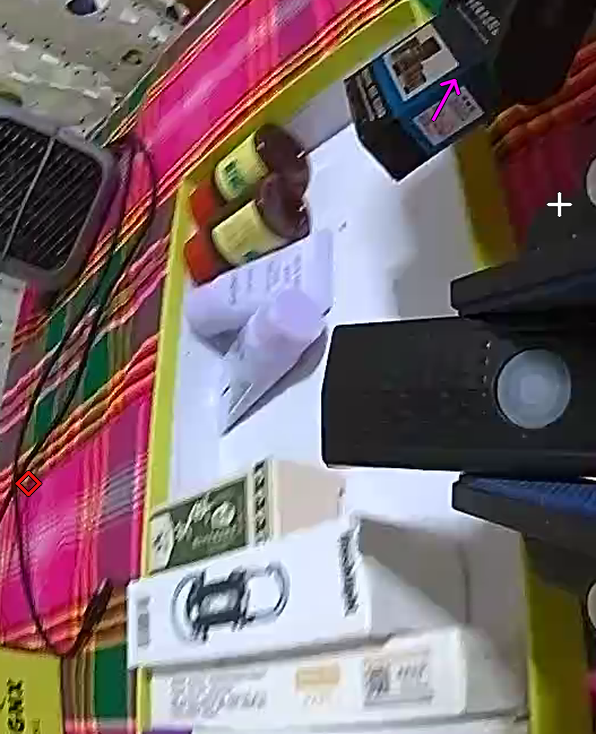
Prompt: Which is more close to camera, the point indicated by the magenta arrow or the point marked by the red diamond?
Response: the point indicated by the magenta arrow

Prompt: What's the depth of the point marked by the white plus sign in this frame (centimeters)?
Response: 9.1 centimeters

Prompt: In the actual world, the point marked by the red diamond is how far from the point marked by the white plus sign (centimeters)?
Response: 44.3 centimeters

